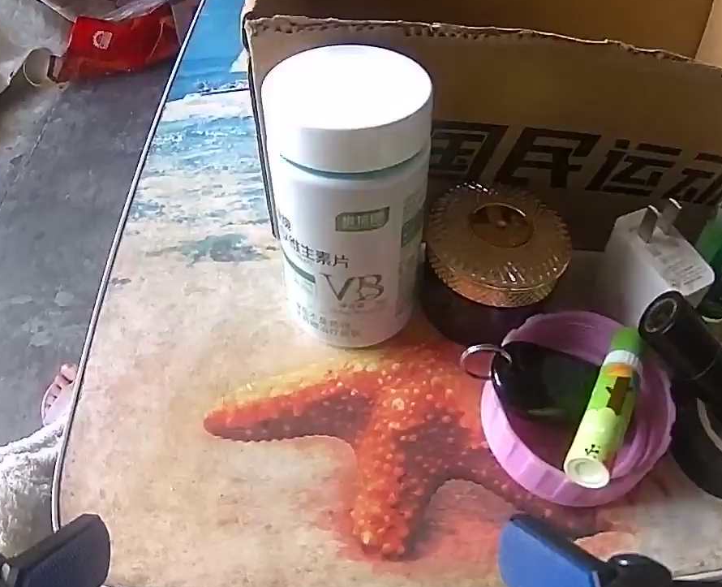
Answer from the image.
How distant is the white vitamin bottle seen at x=347, y=199 from the spot at x=195, y=347? Reply in plain English.
Straight-line distance, the spot at x=195, y=347 to the white vitamin bottle seen at x=347, y=199: 4.2 in.
Please compute the straight-line distance between the spot at x=171, y=321 and the spot at x=668, y=498. Reply in plain English.
Going straight from the spot at x=171, y=321 to the spot at x=668, y=498 covers 8.8 in.
i need the depth for the white vitamin bottle seen at x=347, y=199
Reply in plain English.
The white vitamin bottle seen at x=347, y=199 sits 7.3 in from the camera.
